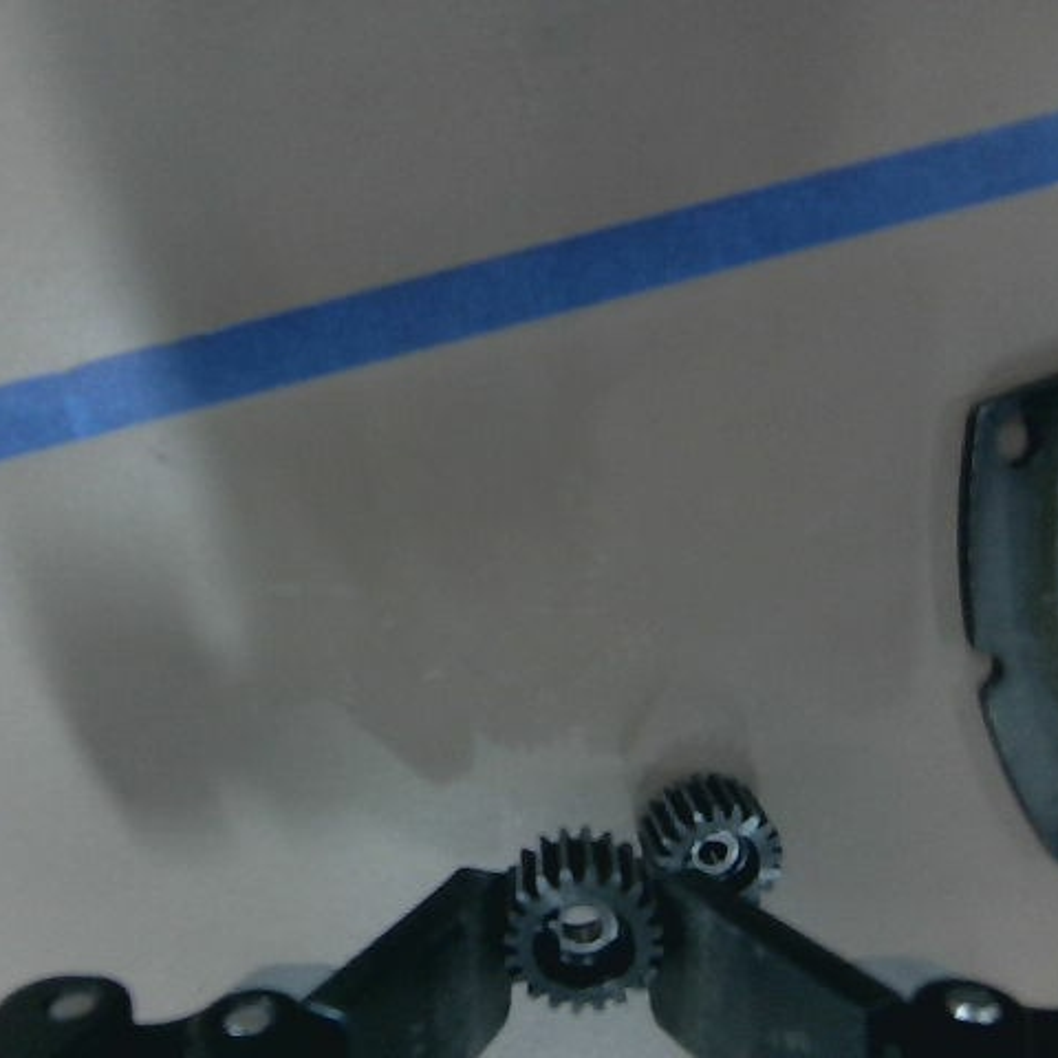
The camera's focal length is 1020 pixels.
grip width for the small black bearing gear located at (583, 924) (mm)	19
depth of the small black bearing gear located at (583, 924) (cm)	14
